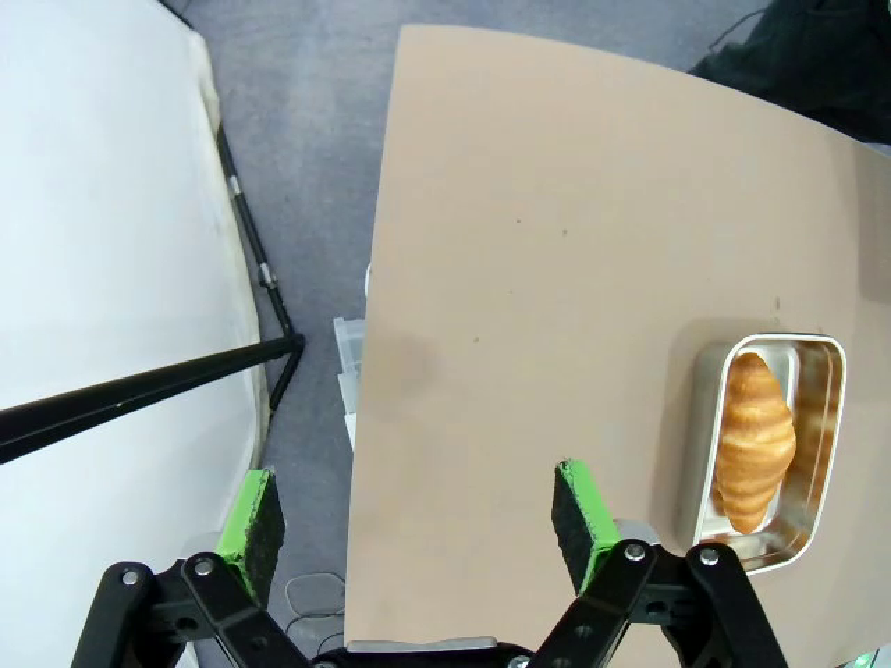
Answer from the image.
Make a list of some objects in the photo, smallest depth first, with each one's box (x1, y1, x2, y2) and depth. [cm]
black metal stand: [0, 128, 305, 465], 27.3 cm
croissant: [716, 353, 796, 534], 30.9 cm
silver metal tray: [678, 334, 846, 573], 32.8 cm
clear plastic container: [333, 317, 365, 376], 113.9 cm

